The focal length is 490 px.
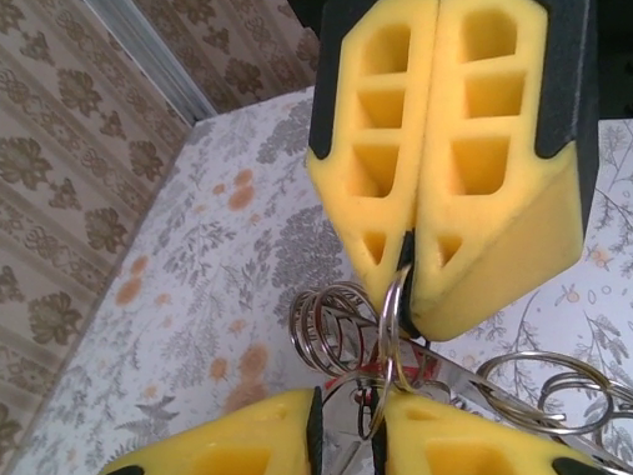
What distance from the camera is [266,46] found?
0.75 metres

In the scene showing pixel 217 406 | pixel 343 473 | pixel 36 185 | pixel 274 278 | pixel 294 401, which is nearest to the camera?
pixel 294 401

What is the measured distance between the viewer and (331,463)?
357 millimetres

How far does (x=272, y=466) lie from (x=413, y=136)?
0.06 meters

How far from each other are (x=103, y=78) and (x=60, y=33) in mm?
78

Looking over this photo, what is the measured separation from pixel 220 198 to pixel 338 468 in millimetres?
396

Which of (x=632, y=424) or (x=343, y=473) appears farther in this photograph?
(x=343, y=473)

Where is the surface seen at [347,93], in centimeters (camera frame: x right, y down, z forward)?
(0.6, -2.9, 9.6)

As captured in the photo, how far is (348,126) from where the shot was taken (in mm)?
95

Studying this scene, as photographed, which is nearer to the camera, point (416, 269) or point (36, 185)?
point (416, 269)

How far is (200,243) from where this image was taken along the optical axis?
0.61 metres

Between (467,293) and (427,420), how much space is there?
2.3 centimetres

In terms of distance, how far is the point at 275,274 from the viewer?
1.674 ft

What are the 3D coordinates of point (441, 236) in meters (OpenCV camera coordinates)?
(0.021, 0.000, 0.082)

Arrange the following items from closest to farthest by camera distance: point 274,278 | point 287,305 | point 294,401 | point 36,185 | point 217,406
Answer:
point 294,401 < point 217,406 < point 287,305 < point 274,278 < point 36,185

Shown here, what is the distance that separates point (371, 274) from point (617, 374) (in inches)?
11.54

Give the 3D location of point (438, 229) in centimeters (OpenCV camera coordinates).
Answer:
(2.1, -0.1, 8.2)

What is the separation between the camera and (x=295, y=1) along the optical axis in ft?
0.42

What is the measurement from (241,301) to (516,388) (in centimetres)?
28.2

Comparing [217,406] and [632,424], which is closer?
[632,424]

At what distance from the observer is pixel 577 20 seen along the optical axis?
0.07 m

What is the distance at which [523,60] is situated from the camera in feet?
0.26

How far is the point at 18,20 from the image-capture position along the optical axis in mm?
627
